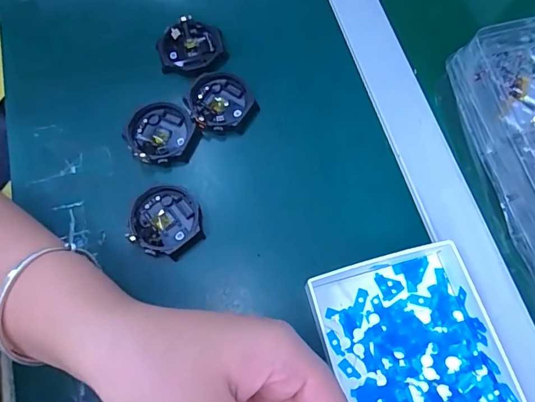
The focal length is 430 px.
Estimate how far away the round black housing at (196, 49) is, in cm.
34.9
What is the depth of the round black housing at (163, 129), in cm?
32.5
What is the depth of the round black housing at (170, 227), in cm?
30.1
